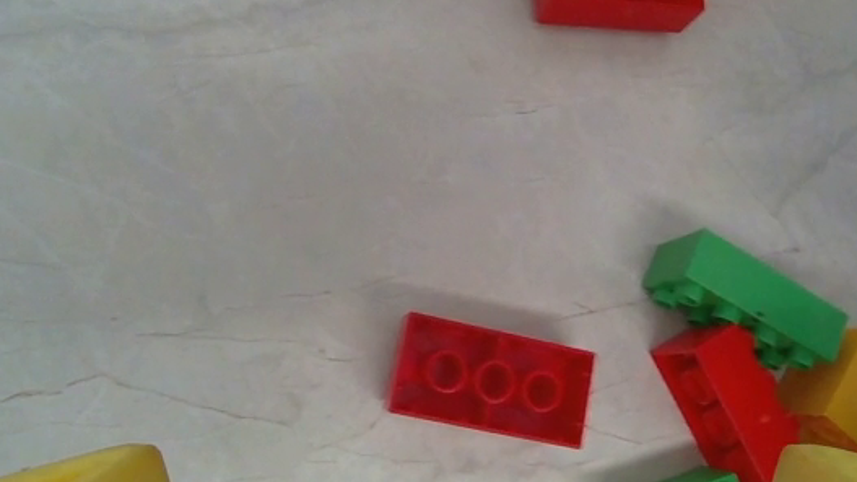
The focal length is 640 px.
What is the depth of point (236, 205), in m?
0.218
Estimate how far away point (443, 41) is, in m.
0.247
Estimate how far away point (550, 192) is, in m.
0.244
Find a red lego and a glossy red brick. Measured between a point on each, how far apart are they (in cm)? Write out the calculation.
Red lego: at (462, 375), depth ≈ 20.3 cm
Glossy red brick: at (726, 393), depth ≈ 21.0 cm
Offset across the image ≈ 8.7 cm
Depth offset = 21.0 - 20.3 = 0.7 cm
Total distance = √(offset across the image² + depth offset²) = √(8.7² + 0.7²) = 8.7 cm
